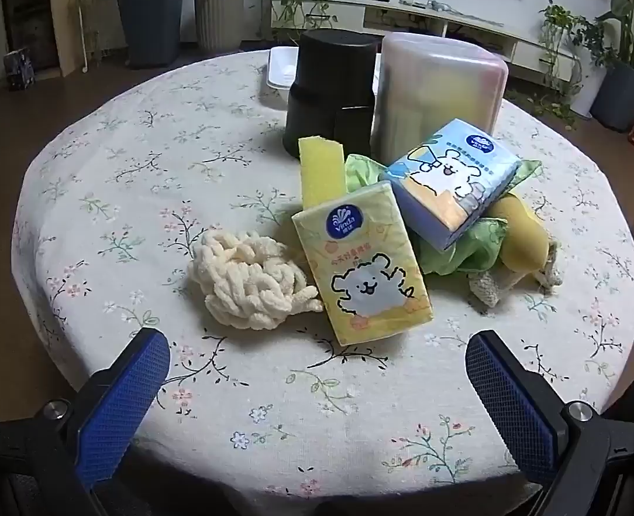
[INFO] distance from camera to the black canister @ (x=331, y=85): 274 mm.
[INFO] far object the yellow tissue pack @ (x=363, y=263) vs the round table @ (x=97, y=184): The round table.
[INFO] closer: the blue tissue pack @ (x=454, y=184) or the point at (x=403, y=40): The blue tissue pack @ (x=454, y=184).
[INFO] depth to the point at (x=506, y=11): 1751 mm.
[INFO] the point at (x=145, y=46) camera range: 1618 mm.
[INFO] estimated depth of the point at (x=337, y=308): 184 mm.
